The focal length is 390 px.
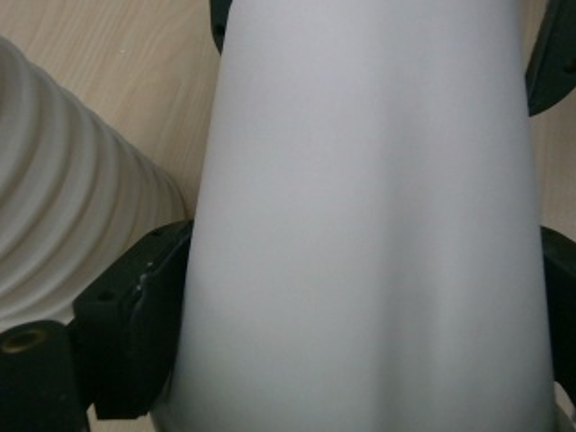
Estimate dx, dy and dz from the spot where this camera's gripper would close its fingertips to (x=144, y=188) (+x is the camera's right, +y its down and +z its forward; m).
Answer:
(-0.073, -0.019, 0.048)

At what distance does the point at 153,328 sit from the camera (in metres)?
0.07

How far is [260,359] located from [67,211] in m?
0.10

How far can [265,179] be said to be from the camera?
2.44 inches

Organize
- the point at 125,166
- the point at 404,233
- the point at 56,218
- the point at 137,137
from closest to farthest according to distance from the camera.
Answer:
the point at 404,233, the point at 56,218, the point at 125,166, the point at 137,137

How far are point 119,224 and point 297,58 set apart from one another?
108 millimetres

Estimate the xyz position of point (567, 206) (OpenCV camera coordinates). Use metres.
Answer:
(0.113, -0.004, 0.151)

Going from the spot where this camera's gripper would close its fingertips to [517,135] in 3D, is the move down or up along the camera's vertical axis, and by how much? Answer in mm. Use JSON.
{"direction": "up", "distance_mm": 21}

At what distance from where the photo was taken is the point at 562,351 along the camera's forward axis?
63 millimetres

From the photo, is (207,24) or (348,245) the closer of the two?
(348,245)

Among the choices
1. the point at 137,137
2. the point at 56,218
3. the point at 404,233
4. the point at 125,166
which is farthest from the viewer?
the point at 137,137

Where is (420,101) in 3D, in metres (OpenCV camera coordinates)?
(0.021, -0.018, 0.059)

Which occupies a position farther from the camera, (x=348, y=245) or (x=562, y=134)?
(x=562, y=134)

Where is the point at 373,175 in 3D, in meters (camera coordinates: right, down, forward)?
(0.013, -0.006, 0.057)

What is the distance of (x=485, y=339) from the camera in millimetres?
54

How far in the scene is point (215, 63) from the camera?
222mm

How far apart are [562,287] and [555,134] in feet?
0.43

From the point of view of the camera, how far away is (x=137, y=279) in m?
0.07

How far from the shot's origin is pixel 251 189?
0.207 ft

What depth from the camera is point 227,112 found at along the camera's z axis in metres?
0.07

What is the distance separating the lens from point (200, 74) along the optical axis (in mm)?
221

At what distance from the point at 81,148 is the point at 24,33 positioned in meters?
0.21

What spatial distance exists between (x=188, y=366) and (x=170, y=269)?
19mm

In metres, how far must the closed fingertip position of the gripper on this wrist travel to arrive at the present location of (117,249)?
0.09

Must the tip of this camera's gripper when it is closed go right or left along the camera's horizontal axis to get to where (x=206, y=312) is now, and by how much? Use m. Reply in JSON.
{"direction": "left", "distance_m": 0.029}

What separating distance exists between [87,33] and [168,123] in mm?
105

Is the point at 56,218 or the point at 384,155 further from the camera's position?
the point at 56,218
